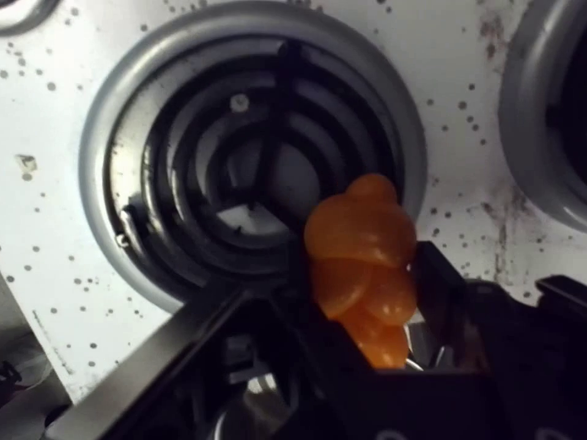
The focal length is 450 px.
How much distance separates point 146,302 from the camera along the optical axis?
0.202m

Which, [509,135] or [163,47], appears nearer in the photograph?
[163,47]

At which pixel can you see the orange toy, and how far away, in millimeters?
(361, 239), 149 millimeters

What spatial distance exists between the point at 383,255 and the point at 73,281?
0.442 feet

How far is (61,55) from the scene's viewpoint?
16.2 centimetres

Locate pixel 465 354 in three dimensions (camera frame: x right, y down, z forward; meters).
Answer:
(0.043, 0.034, 0.113)

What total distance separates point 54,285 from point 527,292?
218 millimetres

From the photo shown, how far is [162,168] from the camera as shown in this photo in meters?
0.170

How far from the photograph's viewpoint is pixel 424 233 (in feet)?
0.655

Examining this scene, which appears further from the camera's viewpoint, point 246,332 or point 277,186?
point 277,186

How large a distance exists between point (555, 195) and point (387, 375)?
0.141m

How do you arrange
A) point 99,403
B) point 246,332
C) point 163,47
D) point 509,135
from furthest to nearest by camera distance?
point 509,135 > point 163,47 > point 246,332 > point 99,403

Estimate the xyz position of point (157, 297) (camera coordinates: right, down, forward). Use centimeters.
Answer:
(-5.8, 3.3, 19.0)

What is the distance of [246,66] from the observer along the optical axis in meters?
0.158

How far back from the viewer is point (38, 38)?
159 mm

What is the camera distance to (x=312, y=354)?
0.296 feet

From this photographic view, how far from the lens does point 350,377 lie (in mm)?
83

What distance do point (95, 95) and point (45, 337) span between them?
0.114 metres
